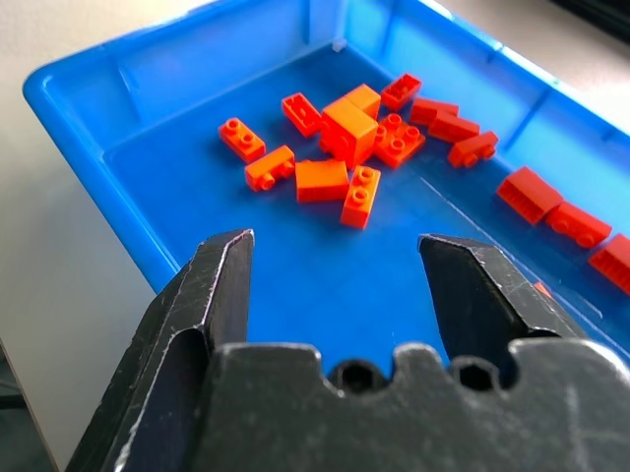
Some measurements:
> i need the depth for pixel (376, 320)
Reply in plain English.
That's 203 mm.
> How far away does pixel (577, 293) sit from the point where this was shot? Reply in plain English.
Its depth is about 216 mm.
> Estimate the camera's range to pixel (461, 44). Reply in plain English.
Approximately 242 mm.
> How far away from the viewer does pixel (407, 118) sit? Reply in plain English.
Around 273 mm.
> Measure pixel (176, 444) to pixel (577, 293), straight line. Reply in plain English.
About 228 mm.
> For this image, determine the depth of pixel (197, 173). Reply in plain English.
About 244 mm from the camera.
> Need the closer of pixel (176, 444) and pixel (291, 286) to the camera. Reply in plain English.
It's pixel (176, 444).
